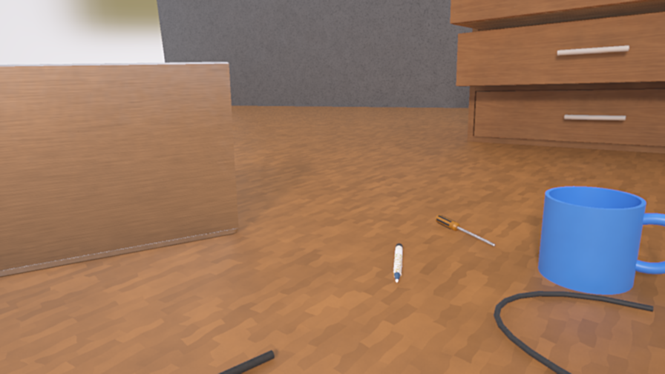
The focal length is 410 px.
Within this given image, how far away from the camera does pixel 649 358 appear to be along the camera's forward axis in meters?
0.280

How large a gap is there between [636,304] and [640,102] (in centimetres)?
84.5

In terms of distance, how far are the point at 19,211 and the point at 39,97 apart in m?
0.122

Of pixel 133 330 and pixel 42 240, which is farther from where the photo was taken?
pixel 42 240

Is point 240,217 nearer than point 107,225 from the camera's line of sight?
No

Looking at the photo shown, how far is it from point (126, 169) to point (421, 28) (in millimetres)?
2645

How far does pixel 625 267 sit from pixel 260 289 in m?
0.326

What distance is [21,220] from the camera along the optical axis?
16.83 inches

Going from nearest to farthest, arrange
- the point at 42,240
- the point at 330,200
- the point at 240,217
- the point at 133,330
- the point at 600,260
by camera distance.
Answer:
the point at 133,330, the point at 600,260, the point at 42,240, the point at 240,217, the point at 330,200

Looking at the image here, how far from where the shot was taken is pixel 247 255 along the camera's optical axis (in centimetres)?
47.2

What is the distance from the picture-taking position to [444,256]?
0.451 metres

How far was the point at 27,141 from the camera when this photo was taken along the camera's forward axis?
405mm

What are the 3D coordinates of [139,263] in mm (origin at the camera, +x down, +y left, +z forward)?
(86, 215, 461)

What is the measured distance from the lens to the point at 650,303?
345mm

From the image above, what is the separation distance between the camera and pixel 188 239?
0.515 metres

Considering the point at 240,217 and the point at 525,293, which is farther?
the point at 240,217

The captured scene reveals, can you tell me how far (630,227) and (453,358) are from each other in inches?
7.77

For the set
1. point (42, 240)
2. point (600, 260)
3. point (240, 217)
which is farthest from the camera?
point (240, 217)

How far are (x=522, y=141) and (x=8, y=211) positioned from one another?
45.37 inches

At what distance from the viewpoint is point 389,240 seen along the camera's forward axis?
1.651 feet

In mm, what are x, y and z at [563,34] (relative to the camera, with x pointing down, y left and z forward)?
(-338, -512, 912)

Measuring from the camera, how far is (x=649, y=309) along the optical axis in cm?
33.2

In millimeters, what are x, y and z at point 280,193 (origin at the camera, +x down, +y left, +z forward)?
(11, 94, 738)
